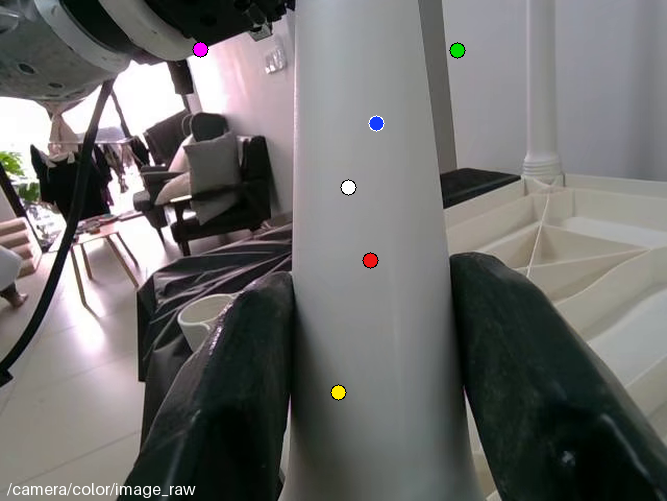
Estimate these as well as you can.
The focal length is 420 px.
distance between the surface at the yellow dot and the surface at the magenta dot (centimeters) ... 17
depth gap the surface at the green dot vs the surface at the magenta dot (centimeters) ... 61
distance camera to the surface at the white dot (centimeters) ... 9
